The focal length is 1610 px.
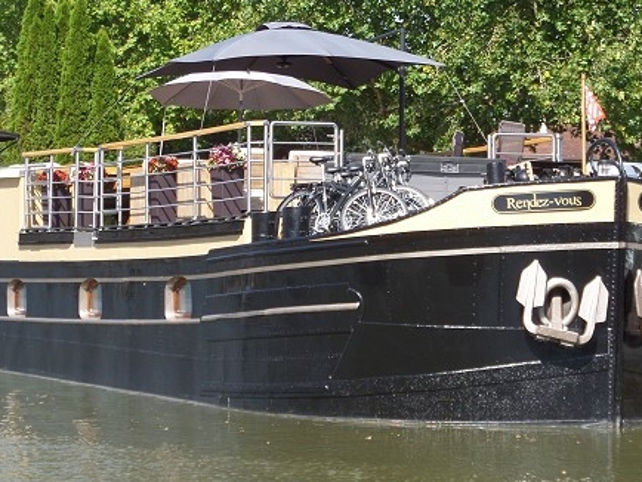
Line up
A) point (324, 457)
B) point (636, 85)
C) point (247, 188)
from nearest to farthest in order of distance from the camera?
1. point (324, 457)
2. point (247, 188)
3. point (636, 85)

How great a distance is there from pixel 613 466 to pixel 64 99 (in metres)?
23.2

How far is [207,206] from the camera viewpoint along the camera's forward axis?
17.2m

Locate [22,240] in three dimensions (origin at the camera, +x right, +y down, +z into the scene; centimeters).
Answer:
(-367, -1, 1992)

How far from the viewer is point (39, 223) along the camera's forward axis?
65.8 feet

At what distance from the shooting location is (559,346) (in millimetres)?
13757

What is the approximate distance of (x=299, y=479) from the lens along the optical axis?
1202 centimetres

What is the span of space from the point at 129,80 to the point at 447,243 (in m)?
22.7

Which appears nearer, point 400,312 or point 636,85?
point 400,312

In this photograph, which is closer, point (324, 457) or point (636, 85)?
point (324, 457)

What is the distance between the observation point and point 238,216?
16167mm

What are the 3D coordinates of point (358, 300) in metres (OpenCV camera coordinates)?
(0.34, 0.54, 14.45)

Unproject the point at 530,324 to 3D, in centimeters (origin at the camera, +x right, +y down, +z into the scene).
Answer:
(177, 71, 1362)

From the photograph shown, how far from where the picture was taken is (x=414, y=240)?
1408 cm

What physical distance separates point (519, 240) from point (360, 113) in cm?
1501

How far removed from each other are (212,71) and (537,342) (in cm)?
650

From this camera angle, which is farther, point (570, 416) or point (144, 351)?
point (144, 351)

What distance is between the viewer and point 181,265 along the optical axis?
16917 mm

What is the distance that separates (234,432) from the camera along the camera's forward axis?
47.5 feet

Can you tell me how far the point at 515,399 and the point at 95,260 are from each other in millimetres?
6324

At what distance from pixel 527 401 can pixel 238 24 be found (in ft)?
53.6

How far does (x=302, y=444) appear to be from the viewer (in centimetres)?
1365

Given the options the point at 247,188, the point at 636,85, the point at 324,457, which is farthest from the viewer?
the point at 636,85
